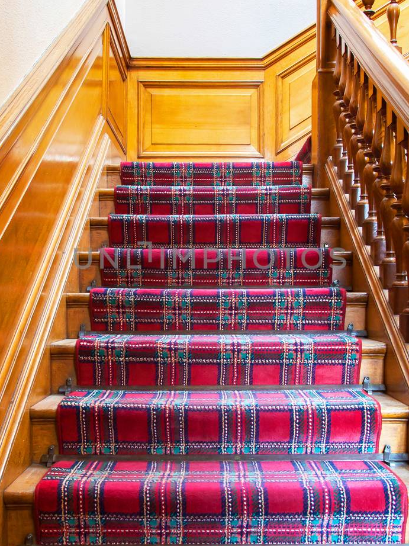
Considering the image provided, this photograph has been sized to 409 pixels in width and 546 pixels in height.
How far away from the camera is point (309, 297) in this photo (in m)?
1.91

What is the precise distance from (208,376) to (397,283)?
0.56 metres

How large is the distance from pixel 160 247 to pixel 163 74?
5.96 feet

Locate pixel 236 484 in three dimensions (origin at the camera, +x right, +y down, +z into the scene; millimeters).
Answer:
(68, 450, 1359)

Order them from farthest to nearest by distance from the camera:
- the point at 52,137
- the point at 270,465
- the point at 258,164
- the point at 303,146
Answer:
the point at 303,146 > the point at 258,164 > the point at 52,137 > the point at 270,465

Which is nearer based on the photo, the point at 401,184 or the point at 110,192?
the point at 401,184

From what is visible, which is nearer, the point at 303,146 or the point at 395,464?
the point at 395,464

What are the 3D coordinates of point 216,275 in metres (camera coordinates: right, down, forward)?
(0.04, 0.01, 2.10)

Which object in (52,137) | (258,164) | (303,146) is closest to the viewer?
(52,137)

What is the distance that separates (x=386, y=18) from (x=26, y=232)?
2.92 m

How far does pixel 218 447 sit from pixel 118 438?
0.24m

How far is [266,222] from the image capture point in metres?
2.23

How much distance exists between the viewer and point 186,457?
1.53m

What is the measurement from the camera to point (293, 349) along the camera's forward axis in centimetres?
170

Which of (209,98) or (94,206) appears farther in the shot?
(209,98)

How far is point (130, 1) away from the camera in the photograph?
154 inches

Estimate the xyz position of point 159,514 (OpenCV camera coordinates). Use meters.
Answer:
(-0.09, 0.51, 1.34)

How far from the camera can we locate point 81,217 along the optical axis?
216cm

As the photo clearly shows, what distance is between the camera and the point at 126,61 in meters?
3.57

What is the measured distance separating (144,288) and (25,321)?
59 cm

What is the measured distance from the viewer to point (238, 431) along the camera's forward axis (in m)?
1.51

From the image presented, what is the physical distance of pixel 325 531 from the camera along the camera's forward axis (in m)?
1.35

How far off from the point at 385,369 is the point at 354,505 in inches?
18.5
